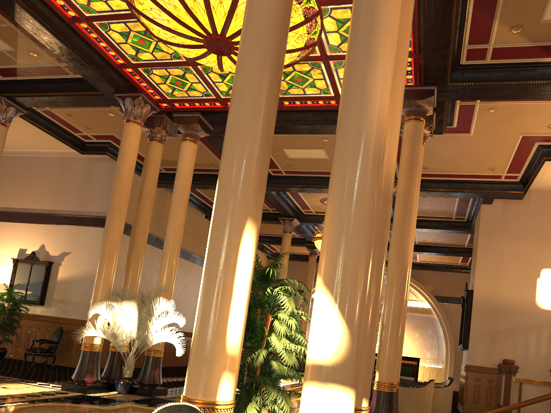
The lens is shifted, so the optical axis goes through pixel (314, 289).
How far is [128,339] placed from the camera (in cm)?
976

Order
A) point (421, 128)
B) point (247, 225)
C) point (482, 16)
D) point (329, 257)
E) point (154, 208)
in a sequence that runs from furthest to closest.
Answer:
1. point (154, 208)
2. point (421, 128)
3. point (482, 16)
4. point (247, 225)
5. point (329, 257)

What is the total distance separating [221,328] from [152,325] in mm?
6511

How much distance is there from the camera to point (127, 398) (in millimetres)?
8665

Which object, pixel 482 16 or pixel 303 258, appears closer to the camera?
pixel 482 16

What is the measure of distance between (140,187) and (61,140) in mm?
4146

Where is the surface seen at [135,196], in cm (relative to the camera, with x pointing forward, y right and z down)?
(1432, -546, -286)

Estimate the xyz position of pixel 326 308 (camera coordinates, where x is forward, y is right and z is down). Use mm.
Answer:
(2937, 90, 117)

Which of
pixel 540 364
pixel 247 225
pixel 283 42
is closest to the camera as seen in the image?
pixel 247 225

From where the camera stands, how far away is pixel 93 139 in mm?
12626

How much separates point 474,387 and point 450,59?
8.59 metres

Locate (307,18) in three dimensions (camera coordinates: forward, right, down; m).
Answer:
(6.71, -0.12, -3.89)

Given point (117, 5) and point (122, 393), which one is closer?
point (117, 5)

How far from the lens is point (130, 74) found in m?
9.17

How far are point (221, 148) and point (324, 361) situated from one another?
9.81 meters

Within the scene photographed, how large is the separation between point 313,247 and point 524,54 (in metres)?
14.2

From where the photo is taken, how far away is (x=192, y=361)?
311 cm

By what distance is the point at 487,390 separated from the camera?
12582 mm

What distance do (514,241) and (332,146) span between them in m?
5.81

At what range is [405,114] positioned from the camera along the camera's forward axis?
8.09 meters

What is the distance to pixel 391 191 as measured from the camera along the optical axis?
392 centimetres

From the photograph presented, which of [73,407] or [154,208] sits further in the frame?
[154,208]

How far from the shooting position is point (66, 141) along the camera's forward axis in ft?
41.0
